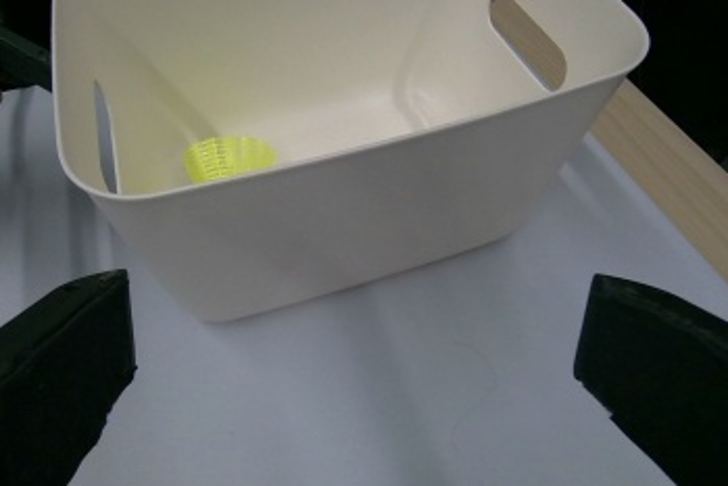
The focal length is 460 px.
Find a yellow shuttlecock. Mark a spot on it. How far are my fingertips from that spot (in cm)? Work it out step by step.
Where the fingertips would meet: pixel (343, 276), depth ≈ 11.2 cm
Yellow shuttlecock: pixel (222, 157), depth ≈ 29.2 cm
Ahead = object depth − fingertip depth = 29.2 − 11.2 = 18.0 cm
Right of the fingertips ≈ -6.4 cm
Down from the fingertips ≈ -6.6 cm
Total distance = √(ahead² + right² + down²) = √(18.0² + (-6.4)² + (-6.6)²) = 20.2 cm
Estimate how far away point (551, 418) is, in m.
0.257
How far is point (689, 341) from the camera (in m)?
0.064
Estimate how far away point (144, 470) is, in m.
0.251
